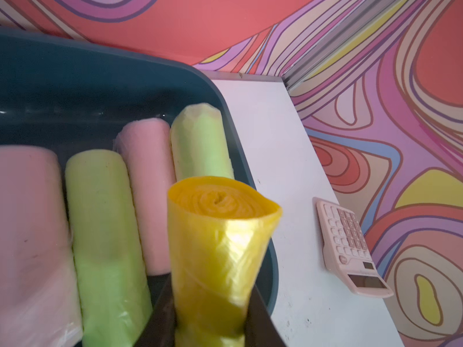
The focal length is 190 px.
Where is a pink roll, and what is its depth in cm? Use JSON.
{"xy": [142, 145], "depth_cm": 18.4}
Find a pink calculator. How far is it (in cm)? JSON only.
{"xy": [347, 257], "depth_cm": 32.4}
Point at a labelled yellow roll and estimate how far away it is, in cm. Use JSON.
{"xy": [218, 271], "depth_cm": 6.1}
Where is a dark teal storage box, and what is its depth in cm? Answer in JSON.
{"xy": [15, 86], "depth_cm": 15.9}
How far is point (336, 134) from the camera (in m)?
0.452
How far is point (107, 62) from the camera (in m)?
0.172
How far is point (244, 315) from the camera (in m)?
0.066
